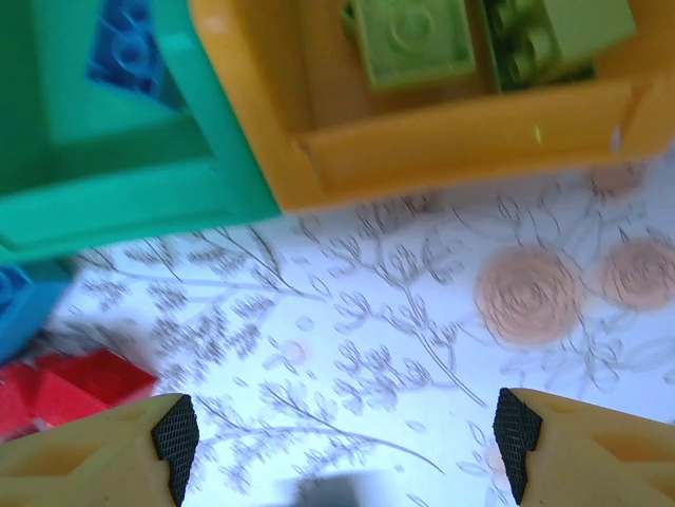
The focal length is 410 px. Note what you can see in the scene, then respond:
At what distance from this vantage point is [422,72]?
12.3 centimetres

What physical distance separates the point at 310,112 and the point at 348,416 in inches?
4.88

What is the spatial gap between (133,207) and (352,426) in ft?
0.397

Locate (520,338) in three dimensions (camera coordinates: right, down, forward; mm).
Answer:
(70, 33, 160)

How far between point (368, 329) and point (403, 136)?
83 mm

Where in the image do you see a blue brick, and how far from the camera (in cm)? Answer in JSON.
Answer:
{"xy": [121, 53], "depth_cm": 15.5}

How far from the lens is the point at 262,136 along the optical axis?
11.3 centimetres

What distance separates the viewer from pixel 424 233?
0.537ft

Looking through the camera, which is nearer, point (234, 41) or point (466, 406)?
point (234, 41)

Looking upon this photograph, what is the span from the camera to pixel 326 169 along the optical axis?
124 millimetres

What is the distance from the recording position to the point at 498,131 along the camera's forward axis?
11.6cm

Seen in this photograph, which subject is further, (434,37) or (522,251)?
(522,251)

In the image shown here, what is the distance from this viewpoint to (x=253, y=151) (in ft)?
0.384

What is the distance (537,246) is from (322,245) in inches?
3.31

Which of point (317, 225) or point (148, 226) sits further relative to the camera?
point (317, 225)

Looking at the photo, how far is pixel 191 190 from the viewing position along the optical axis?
0.443ft

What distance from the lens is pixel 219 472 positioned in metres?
0.184

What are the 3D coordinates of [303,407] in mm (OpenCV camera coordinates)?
(-16, 66, 176)
